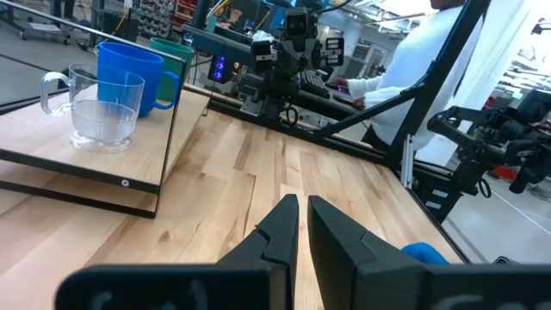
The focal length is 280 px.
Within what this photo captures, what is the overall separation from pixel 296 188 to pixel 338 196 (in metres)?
0.082

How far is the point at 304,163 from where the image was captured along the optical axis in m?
0.584

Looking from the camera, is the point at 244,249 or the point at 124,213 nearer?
the point at 244,249

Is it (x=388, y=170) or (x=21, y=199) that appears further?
(x=388, y=170)

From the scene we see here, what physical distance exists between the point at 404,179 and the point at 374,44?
3565mm

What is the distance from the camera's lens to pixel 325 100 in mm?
1180

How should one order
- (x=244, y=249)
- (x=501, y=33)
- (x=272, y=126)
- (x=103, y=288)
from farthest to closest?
(x=501, y=33) > (x=272, y=126) > (x=244, y=249) > (x=103, y=288)

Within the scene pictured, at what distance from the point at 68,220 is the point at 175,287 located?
28.7 cm

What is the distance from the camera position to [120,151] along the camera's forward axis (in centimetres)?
32.0

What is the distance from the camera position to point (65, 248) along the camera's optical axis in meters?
0.230

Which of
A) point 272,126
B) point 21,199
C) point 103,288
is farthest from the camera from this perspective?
point 272,126

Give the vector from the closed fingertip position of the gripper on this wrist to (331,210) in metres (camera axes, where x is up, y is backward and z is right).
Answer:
(0.002, 0.020, 0.007)

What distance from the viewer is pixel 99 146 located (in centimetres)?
30.8

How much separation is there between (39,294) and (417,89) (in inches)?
33.03

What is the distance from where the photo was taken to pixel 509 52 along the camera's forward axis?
8.981ft

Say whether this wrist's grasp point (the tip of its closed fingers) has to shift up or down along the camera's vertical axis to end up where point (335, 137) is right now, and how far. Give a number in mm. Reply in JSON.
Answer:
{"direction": "up", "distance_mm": 75}

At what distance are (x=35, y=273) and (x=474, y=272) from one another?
27.6 cm

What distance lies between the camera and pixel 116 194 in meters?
0.304

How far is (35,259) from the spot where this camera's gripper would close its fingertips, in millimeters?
231

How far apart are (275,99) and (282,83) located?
1.86 inches

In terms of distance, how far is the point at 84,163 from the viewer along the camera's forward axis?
28.5 centimetres

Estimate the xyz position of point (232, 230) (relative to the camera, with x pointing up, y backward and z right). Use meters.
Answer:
(-0.087, -0.337, -0.055)

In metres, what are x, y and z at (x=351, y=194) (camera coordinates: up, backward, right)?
(-0.068, -0.530, 0.140)

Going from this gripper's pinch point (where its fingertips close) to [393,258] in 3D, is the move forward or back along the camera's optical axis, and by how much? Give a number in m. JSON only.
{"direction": "back", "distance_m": 0.050}

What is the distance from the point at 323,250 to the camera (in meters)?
0.080

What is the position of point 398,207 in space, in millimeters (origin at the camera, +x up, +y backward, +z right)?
(-96, -538, 232)
